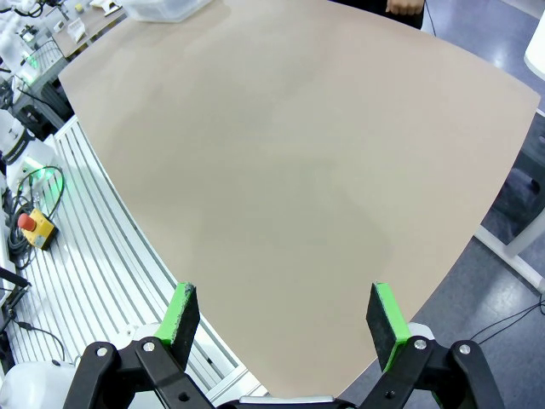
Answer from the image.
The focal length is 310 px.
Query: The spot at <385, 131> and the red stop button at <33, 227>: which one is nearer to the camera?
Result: Checking the spot at <385, 131> against the red stop button at <33, 227>, the one with less depth is the spot at <385, 131>.
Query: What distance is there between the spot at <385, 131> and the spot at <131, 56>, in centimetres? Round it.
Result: Measured in 3D, the distance from the spot at <385, 131> to the spot at <131, 56> is 67 centimetres.
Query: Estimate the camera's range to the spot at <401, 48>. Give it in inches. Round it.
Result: Along the camera's viewing axis, the spot at <401, 48> is 18 inches out.
